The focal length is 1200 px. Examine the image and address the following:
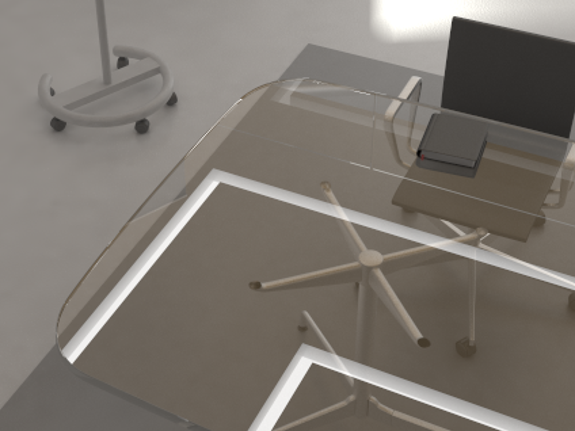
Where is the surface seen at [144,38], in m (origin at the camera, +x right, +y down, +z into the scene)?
(-0.62, -0.77, 5.17)

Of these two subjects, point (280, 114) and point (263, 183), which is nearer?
point (263, 183)

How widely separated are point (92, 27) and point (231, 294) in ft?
8.60

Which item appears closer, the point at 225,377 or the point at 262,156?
the point at 225,377

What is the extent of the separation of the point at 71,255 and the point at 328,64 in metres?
1.50

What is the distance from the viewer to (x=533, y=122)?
3827 mm

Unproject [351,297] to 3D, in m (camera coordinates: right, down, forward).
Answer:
(0.15, 0.20, 2.93)

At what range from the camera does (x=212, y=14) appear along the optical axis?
5.32 meters

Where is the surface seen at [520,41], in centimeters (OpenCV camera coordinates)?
(71, -53, 372)

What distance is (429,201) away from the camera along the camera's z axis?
3.21 meters

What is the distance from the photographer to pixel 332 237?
10.2ft

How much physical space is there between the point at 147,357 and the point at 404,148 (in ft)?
3.37

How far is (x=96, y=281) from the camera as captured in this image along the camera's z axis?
2.96 m

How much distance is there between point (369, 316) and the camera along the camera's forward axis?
2884mm

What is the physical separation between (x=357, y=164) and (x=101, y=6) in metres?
1.59

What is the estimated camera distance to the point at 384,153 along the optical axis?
3364 mm

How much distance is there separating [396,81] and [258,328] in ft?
7.46

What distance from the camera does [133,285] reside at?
9.68 ft

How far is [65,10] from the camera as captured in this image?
17.6 ft

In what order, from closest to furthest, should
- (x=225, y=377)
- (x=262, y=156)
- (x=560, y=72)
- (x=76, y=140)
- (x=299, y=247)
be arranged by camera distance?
(x=225, y=377)
(x=299, y=247)
(x=262, y=156)
(x=560, y=72)
(x=76, y=140)

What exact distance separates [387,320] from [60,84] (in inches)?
96.9

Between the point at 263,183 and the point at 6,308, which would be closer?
the point at 263,183

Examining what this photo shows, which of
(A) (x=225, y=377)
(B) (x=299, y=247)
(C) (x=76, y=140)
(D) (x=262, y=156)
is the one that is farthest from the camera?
(C) (x=76, y=140)
